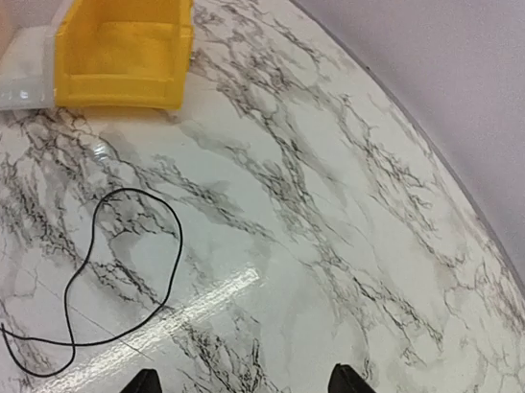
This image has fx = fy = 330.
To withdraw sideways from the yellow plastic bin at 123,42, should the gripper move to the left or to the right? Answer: Right
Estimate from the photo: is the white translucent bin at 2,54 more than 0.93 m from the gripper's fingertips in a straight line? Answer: No
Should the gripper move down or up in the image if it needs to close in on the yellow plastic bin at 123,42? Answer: Up
